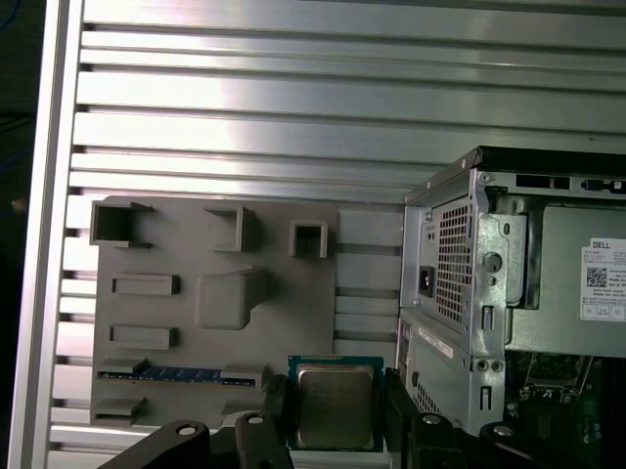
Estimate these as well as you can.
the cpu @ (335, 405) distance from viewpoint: 0.146 m.
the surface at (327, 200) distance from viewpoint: 0.360 m.
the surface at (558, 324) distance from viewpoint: 0.197 m.
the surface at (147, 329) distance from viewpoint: 0.342 m.
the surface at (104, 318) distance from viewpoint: 0.352 m.
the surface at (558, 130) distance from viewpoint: 0.359 m.
